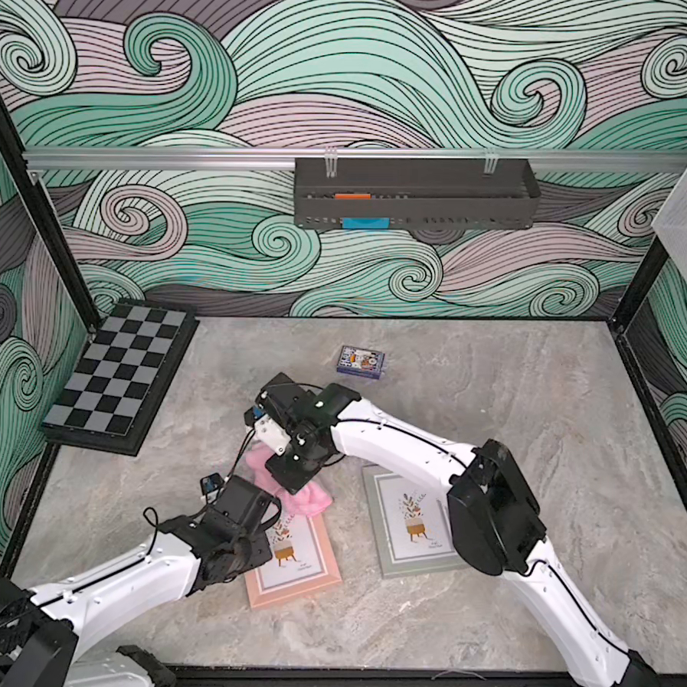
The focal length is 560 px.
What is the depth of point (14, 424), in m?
0.980
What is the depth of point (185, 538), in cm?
62.2
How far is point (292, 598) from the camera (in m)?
0.852
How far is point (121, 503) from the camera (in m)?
0.957
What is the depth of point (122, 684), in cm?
59.3
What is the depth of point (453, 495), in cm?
57.5
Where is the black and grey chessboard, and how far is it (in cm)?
(109, 402), 104.6 cm
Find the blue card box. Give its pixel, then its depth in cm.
(353, 361), 113.9 cm
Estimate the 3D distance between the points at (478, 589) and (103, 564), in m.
0.574
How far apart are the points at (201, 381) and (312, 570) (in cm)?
46.2
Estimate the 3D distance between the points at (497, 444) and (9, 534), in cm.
84.8
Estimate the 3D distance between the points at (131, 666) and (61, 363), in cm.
70.4
